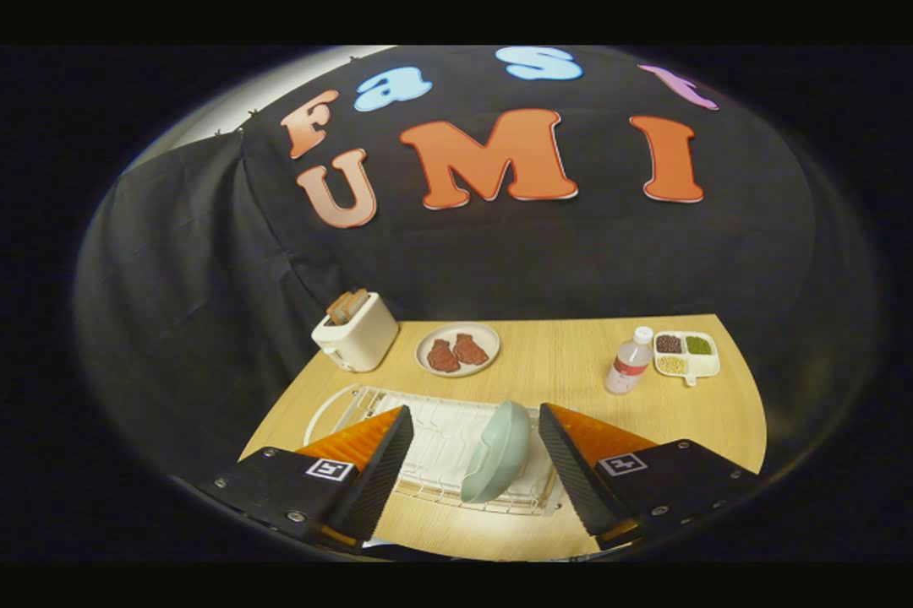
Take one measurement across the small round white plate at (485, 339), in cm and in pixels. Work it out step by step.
Physical size: about 20.1 cm
Opposite edges: (416, 350), (499, 350)
Size in pixels = 499 - 416 = 83 px
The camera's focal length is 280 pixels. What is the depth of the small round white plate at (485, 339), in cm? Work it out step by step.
Distance = focal length * physical size / size in pixels = 280 * 20.1 / 83 = 67.8 cm
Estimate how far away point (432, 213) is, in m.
0.616
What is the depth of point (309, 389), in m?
0.627
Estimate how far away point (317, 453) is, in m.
0.087
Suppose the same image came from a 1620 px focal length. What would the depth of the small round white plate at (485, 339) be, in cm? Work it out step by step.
Distance = focal length * physical size / size in pixels = 1620 * 20.1 / 83 = 392.3 cm
